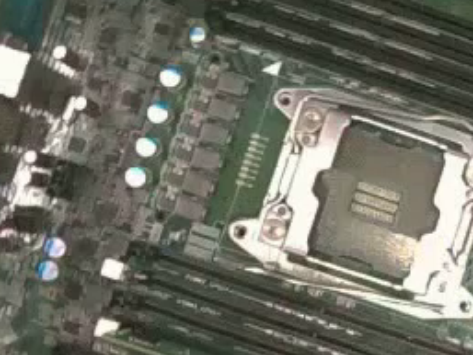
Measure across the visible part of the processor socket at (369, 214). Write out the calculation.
Actual span: about 7.8 cm
Endpoints: (346, 292), (401, 112)
Span in the image = sqrt((401 - 346)^2 + (292 - 112)^2) = 188 px
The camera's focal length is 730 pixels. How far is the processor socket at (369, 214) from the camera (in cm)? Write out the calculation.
Depth = focal length * actual span / span in the image = 730 * 7.8 / 188 = 30.3 cm
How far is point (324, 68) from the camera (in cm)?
30.5
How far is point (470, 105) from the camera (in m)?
0.30
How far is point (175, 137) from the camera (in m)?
0.30
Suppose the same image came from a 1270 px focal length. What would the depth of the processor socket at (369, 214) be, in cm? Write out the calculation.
Depth = focal length * actual span / span in the image = 1270 * 7.8 / 188 = 52.7 cm
